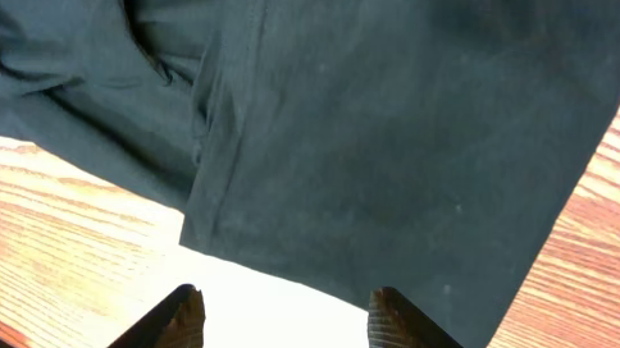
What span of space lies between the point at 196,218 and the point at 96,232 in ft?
0.286

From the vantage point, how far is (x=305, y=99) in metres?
0.230

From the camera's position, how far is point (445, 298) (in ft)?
0.799

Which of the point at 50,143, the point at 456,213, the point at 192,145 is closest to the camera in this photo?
the point at 456,213

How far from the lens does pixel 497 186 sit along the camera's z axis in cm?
21.8

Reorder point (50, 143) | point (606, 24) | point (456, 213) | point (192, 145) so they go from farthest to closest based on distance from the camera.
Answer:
point (50, 143) > point (192, 145) > point (456, 213) > point (606, 24)

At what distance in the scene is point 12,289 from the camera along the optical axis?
0.341 m

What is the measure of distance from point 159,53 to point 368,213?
15.6 cm

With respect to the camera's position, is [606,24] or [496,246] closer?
[606,24]

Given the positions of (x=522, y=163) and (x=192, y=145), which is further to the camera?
(x=192, y=145)

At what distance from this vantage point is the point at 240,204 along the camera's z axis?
260mm

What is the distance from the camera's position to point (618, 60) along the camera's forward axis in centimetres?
19.0

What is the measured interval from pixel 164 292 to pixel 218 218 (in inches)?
3.13

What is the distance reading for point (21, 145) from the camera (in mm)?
292

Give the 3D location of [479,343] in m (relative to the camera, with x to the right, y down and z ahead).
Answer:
(0.096, 0.097, 0.246)

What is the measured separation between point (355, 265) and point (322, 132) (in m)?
0.082

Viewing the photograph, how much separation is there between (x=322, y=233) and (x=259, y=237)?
0.135 feet

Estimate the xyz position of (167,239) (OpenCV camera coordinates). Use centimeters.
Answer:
(-9.9, 4.5, 28.3)

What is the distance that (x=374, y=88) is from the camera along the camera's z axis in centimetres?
21.9

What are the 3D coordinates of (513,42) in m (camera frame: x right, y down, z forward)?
(0.095, -0.062, 0.198)

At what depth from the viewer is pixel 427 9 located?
0.658 ft

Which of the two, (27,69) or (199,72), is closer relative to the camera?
(199,72)

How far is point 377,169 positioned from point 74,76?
201mm
